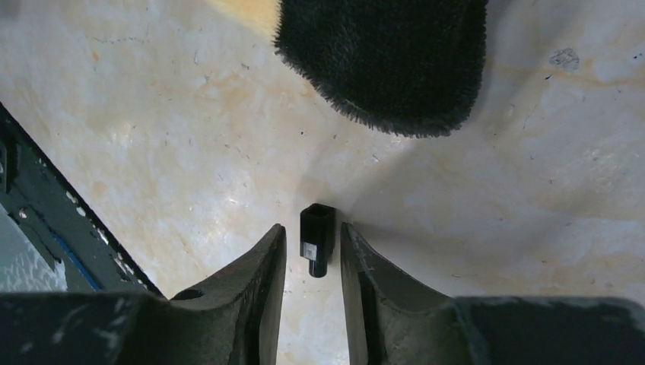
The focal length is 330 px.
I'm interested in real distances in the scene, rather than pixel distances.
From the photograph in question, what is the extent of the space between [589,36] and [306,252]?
4.88 inches

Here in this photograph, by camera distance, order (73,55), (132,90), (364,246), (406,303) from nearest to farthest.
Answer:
(406,303)
(364,246)
(132,90)
(73,55)

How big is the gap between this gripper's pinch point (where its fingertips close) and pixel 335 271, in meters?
0.03

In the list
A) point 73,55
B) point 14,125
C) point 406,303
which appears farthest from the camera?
point 14,125

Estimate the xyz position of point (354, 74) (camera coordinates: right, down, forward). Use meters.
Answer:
(0.009, -0.030, 0.088)

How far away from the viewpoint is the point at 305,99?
14.3 cm

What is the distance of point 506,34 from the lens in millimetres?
102

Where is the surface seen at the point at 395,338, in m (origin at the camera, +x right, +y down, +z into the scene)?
(0.012, 0.024, 0.052)

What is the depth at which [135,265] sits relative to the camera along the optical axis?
0.852ft

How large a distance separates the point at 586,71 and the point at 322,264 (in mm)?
117

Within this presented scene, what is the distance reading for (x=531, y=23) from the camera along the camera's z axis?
98 millimetres

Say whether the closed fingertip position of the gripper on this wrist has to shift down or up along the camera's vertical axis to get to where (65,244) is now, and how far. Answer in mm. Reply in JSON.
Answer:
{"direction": "down", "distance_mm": 36}

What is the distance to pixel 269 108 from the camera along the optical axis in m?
0.15

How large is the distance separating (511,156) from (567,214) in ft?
0.09

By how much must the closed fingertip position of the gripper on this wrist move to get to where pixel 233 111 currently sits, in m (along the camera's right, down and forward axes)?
(-0.041, -0.057, 0.016)

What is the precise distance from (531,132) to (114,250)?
0.30 metres

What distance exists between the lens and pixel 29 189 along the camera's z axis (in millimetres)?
314

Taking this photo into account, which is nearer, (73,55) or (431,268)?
(431,268)

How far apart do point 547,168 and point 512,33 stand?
0.04 metres

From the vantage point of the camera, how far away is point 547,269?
0.12 metres

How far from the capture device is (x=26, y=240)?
349mm

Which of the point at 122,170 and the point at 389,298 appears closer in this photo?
the point at 389,298

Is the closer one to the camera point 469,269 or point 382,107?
point 382,107

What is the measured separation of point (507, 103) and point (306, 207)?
9.5 cm

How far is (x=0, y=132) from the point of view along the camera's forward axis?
0.30m

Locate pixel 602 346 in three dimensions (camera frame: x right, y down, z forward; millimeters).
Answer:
(27, 16, 32)

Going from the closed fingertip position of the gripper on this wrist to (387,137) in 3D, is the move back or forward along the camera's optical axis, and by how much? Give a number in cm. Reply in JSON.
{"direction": "back", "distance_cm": 1.8}
